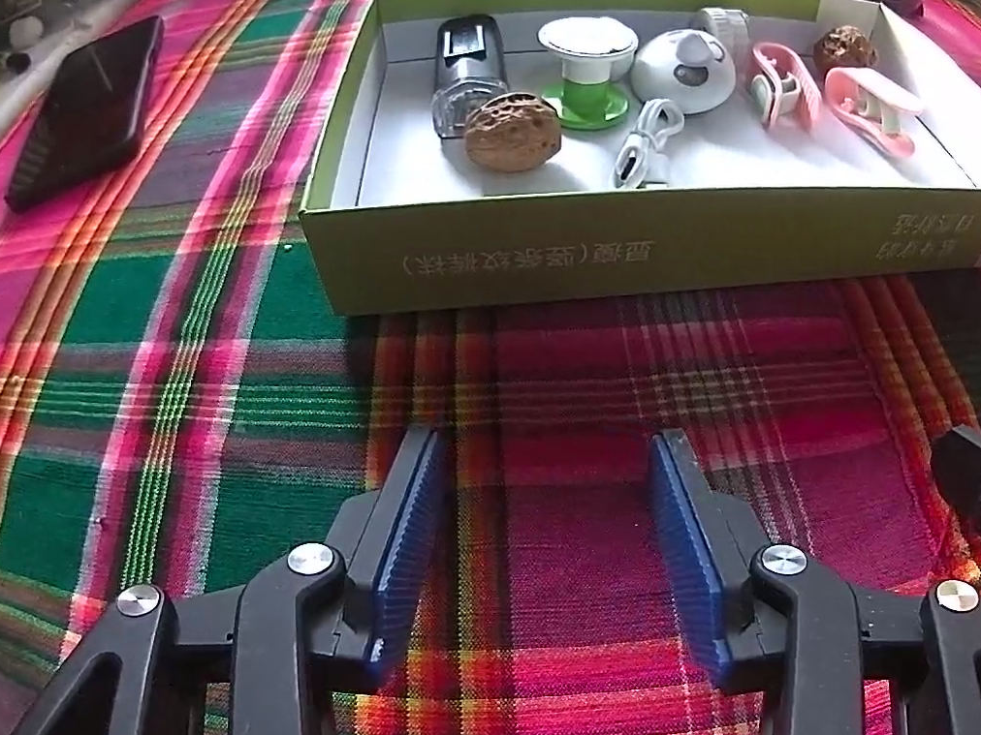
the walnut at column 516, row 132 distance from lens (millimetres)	168
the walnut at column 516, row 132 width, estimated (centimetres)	2.8
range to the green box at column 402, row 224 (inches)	5.0
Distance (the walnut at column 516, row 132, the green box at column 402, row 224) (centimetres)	5.6
